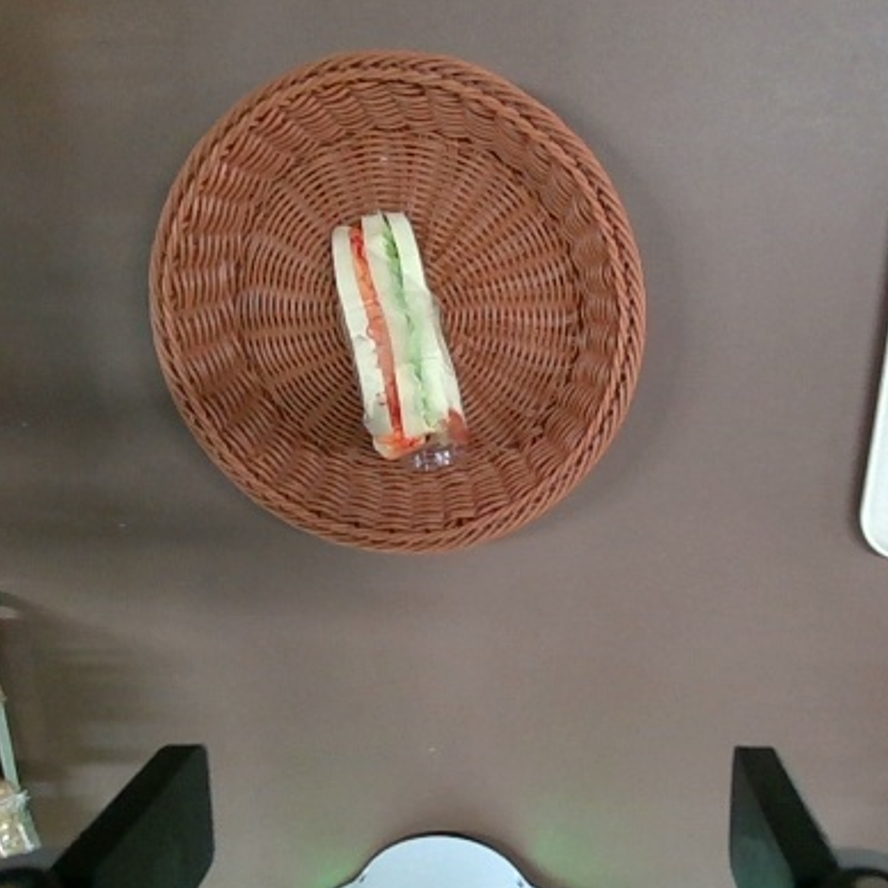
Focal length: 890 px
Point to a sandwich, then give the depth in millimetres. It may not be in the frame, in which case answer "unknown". [397, 342], 489 mm
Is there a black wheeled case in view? Nope.
